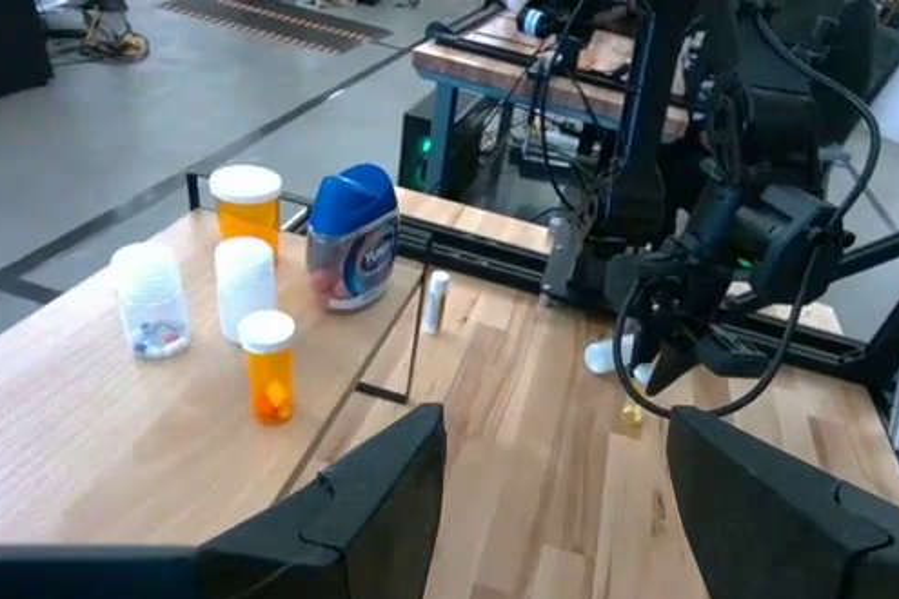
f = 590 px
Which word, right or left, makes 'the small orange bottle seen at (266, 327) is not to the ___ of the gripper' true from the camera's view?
Right.

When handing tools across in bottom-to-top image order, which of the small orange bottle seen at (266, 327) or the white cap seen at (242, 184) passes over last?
The white cap.

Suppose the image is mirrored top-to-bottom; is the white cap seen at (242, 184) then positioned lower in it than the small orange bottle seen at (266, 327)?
Yes.

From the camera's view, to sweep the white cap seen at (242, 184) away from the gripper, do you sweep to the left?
Yes.

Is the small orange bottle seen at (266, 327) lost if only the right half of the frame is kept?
Yes.

